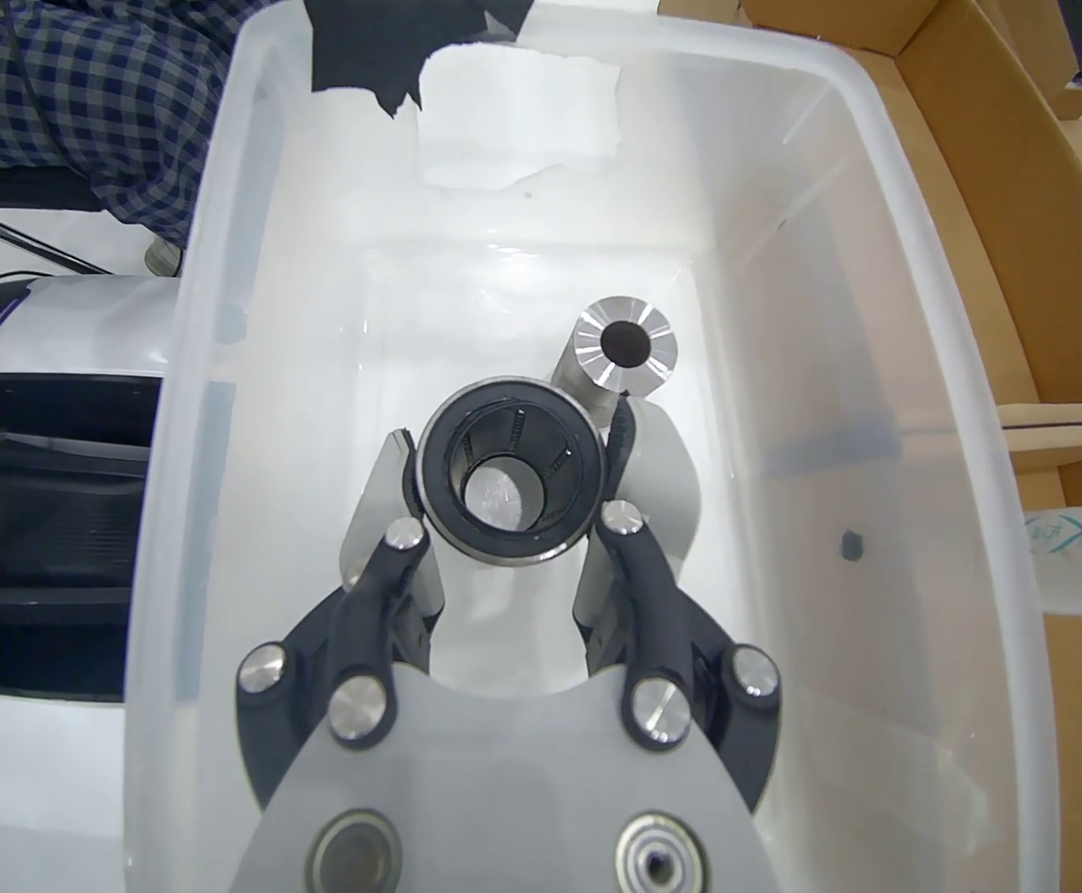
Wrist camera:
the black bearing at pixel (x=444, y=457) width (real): 49 millimeters
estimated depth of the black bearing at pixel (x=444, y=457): 108 millimeters
